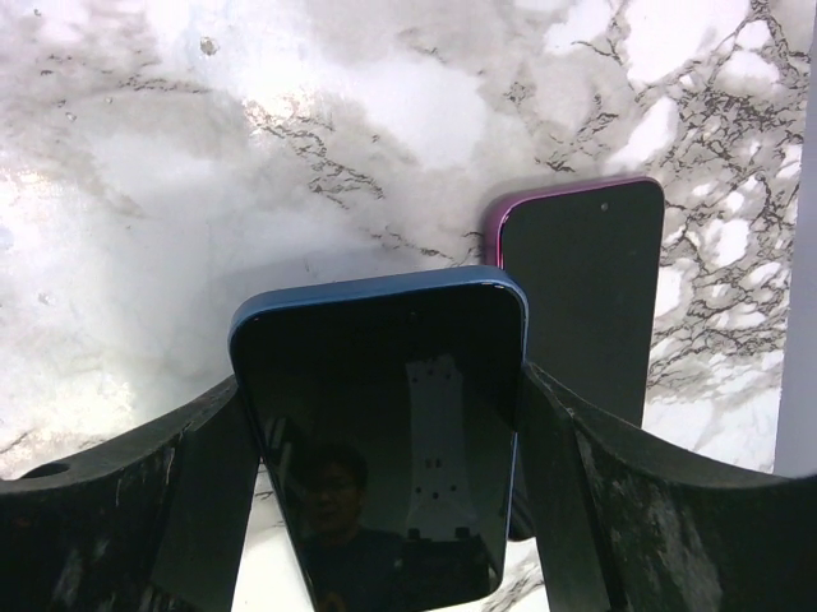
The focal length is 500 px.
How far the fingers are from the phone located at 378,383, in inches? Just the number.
0.7
